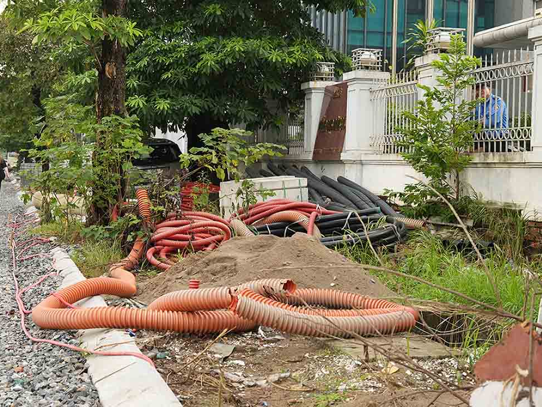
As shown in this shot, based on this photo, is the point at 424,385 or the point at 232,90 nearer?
the point at 424,385

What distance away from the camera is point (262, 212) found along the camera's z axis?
9.76 m

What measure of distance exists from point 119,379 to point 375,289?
302cm

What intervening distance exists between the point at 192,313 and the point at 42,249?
19.7 feet

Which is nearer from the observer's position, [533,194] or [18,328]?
[18,328]

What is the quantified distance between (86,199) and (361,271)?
5199 mm

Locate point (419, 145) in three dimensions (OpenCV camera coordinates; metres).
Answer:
(2.13, -0.83, 9.88)

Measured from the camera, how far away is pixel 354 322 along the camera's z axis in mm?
5118

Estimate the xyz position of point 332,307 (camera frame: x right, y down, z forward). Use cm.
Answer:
(52, 89, 589)

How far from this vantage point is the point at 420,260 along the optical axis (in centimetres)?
810

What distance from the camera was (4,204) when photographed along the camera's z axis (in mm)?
23155

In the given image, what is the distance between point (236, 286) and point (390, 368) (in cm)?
173

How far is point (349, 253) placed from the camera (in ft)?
27.6

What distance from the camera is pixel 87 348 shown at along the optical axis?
16.3ft

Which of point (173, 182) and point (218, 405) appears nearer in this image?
point (218, 405)

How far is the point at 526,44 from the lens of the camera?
16.2 metres

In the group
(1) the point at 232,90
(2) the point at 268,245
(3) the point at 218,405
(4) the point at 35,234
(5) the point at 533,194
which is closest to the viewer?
(3) the point at 218,405

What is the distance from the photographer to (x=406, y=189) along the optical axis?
34.6ft

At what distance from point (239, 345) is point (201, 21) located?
34.7ft

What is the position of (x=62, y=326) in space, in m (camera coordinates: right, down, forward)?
(-1.62, 0.95, 5.42)

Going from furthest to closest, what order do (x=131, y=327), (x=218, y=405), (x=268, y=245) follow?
(x=268, y=245)
(x=131, y=327)
(x=218, y=405)

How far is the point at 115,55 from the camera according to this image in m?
10.7

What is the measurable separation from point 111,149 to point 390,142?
17.3 feet
